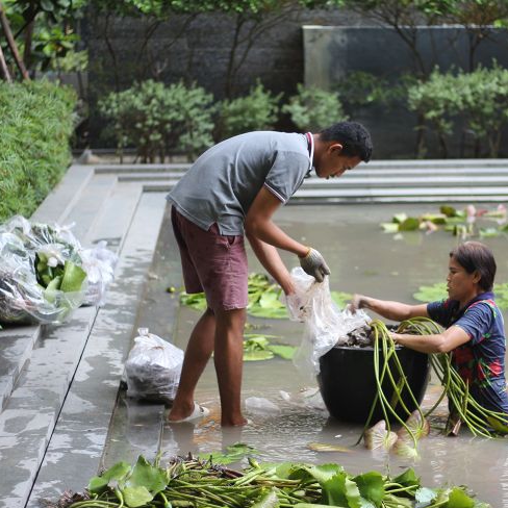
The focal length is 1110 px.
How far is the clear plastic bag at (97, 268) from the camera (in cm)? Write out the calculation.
Edges: (100, 240), (99, 304)
Physical size ≈ 38.8 cm
Size in pixels = √((100 - 99)² + (304 - 240)²) = 64 px
Distance = focal length · physical size / size in pixels = 1110 · 38.8 / 64 = 672.9 cm
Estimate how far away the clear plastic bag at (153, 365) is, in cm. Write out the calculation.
Edges: (148, 328), (130, 398)
Physical size ≈ 34.8 cm
Size in pixels = √((148 - 130)² + (398 - 328)²) = 72 px
Distance = focal length · physical size / size in pixels = 1110 · 34.8 / 72 = 536.5 cm
